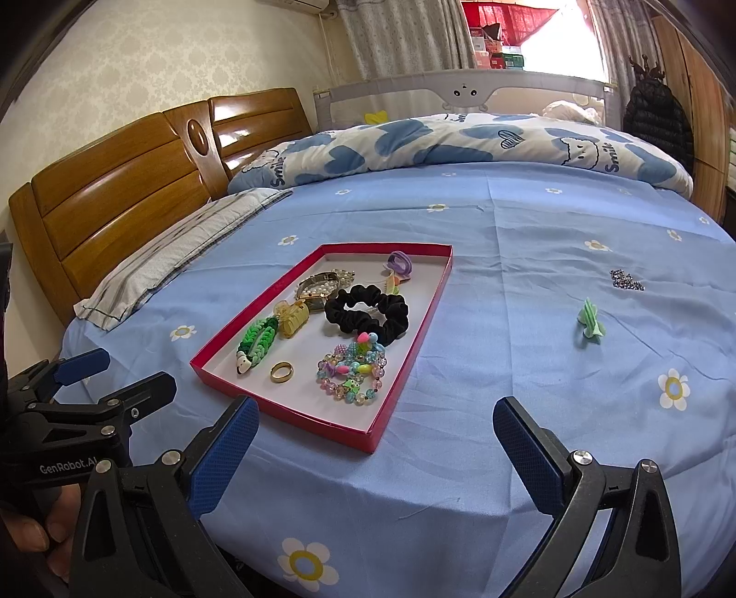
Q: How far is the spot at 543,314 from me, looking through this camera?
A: 26.4 centimetres.
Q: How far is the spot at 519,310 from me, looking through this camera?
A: 27.6 centimetres.
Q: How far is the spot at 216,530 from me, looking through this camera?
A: 14.8 centimetres.
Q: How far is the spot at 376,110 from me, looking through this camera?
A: 141.8 centimetres.
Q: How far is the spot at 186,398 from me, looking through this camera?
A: 24.1 centimetres.
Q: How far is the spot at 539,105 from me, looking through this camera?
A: 116.9 centimetres.
